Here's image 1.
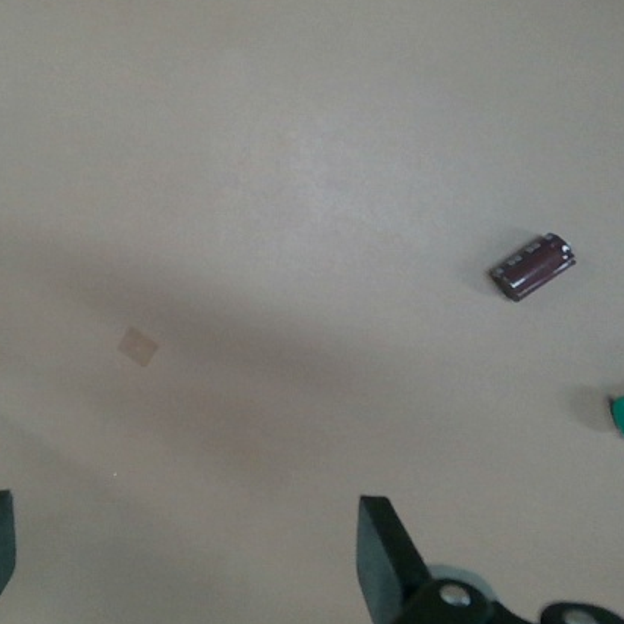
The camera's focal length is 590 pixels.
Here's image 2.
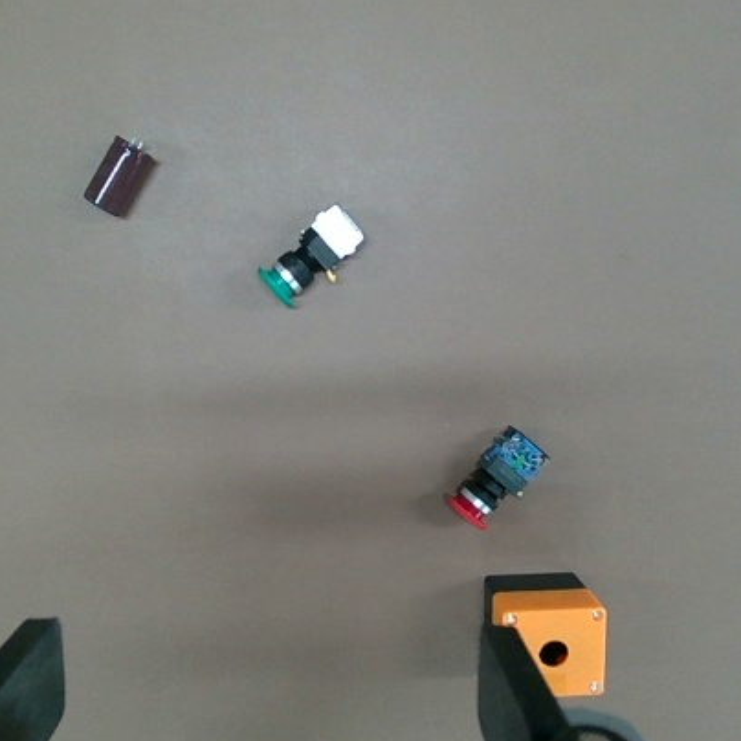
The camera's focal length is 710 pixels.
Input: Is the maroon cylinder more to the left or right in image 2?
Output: left
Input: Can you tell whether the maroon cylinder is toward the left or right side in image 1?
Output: right
